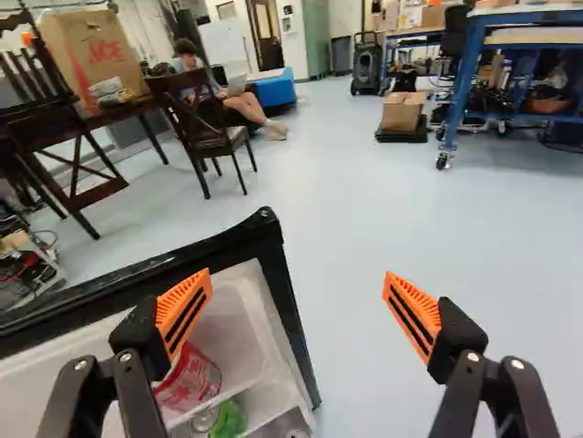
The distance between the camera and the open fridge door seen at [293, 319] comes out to 0.31 meters.
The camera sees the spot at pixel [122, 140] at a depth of 2.95 meters.
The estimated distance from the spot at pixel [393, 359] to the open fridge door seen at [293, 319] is 0.70 meters.
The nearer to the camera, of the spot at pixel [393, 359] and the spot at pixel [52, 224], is the spot at pixel [393, 359].
